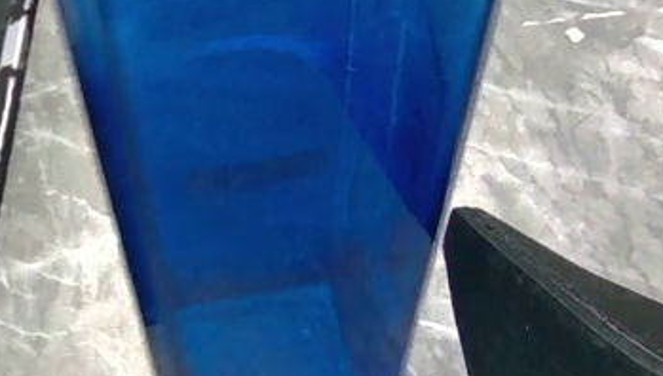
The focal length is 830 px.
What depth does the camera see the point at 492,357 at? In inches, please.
5.1 in.

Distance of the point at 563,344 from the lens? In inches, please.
4.0 in.

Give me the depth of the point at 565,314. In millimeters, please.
100 mm.

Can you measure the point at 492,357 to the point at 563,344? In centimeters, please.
2.8 cm.

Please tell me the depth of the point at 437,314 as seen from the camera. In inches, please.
12.4 in.

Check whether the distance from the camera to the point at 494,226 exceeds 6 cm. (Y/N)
Y.

